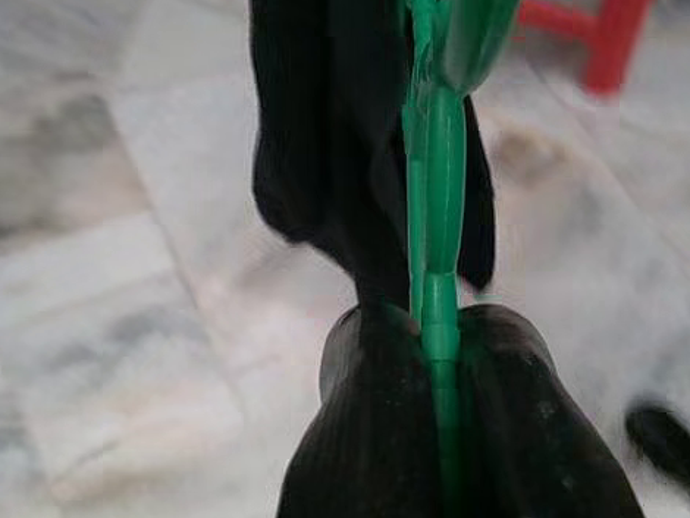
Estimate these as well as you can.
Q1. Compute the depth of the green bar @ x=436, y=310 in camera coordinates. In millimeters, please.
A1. 79 mm

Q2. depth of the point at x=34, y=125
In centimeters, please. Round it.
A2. 102 cm

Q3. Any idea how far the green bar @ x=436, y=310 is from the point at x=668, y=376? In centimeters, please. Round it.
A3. 83 cm

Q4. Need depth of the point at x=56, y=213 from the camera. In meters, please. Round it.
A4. 0.96 m

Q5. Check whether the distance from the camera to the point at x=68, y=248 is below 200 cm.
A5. yes

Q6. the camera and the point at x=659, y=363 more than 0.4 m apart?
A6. yes

